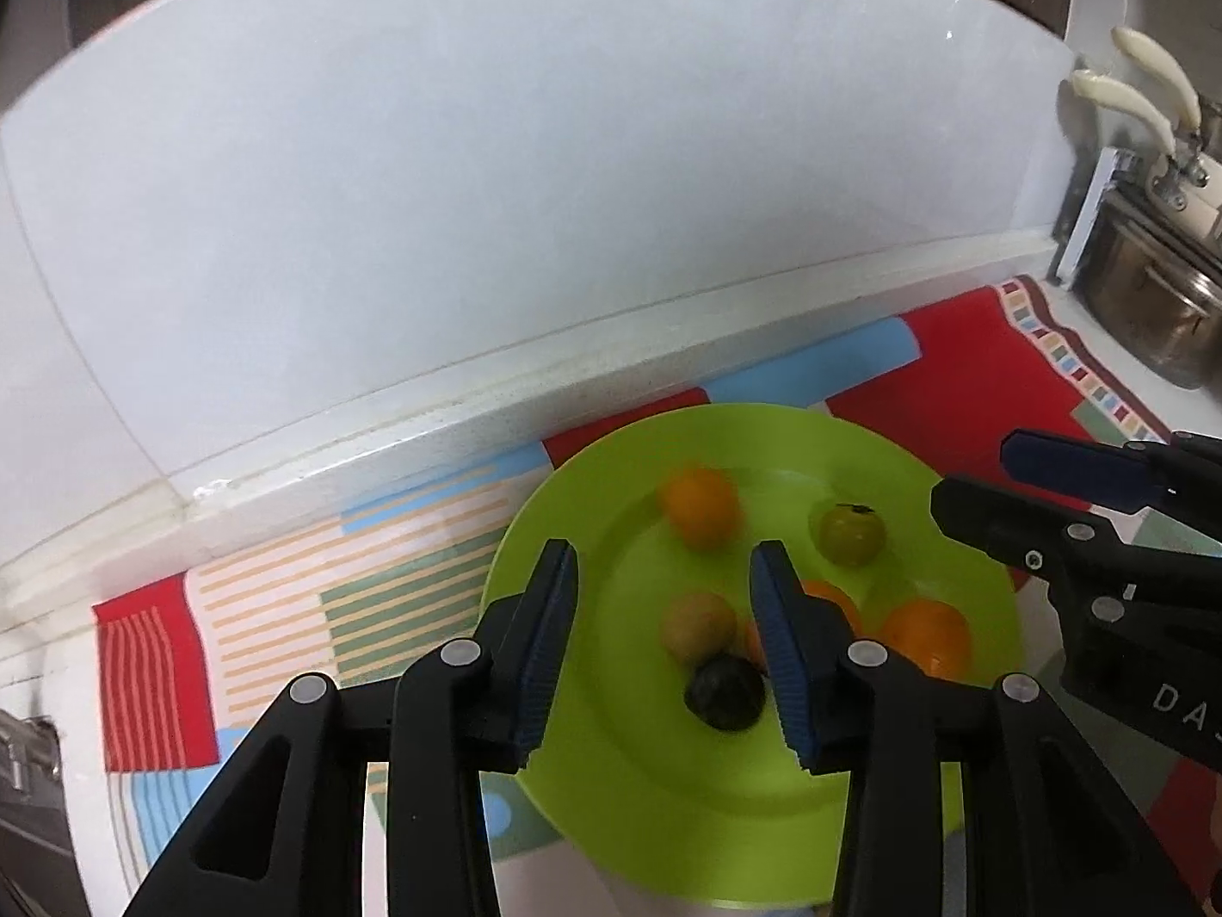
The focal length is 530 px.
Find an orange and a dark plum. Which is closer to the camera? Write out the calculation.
Orange: at (701, 504), depth ≈ 21.3 cm
Dark plum: at (725, 694), depth ≈ 15.8 cm
Comparison: 15.8 < 21.3
Answer: dark plum
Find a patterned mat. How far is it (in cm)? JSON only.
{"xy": [265, 611], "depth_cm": 18.1}
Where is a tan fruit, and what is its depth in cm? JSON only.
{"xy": [698, 627], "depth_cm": 17.4}
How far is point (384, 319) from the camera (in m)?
0.186
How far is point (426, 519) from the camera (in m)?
0.218
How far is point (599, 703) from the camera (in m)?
0.170
